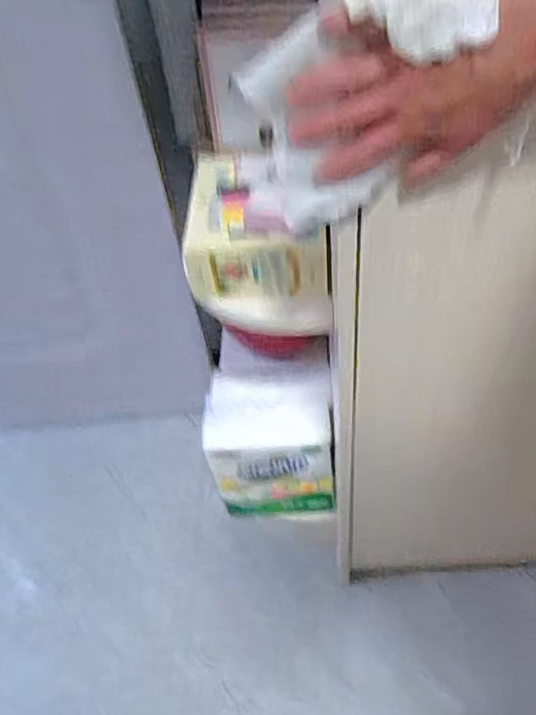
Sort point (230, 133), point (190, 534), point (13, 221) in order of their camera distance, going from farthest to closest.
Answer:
point (190, 534), point (13, 221), point (230, 133)

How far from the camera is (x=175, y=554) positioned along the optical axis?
1.173 meters

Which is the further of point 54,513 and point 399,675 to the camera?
point 54,513

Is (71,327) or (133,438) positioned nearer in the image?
(71,327)

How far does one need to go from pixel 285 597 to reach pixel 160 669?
266 mm

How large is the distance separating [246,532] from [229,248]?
0.687 m

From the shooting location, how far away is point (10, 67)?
92.5 cm

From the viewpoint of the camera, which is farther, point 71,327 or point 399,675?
point 71,327

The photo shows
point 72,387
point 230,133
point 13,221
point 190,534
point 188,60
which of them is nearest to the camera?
point 230,133

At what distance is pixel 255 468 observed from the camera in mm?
1007

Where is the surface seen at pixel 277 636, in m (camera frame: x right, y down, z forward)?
(0.016, 0.532, 1.042)

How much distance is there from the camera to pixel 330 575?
112.0cm

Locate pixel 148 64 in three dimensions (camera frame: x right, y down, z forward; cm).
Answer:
(-16.7, -40.9, 97.9)

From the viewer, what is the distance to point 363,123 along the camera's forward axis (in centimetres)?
46.0

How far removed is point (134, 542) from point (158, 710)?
0.341m

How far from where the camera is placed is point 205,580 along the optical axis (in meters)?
1.137

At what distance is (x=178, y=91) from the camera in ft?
3.286

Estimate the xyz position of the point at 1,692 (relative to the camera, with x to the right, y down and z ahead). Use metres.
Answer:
(-0.487, 0.613, 1.025)

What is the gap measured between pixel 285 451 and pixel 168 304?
433mm

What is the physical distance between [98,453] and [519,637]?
969 millimetres

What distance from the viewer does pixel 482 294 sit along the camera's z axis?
666 millimetres

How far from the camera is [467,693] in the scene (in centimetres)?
91.2

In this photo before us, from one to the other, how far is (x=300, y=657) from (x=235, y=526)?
1.040ft
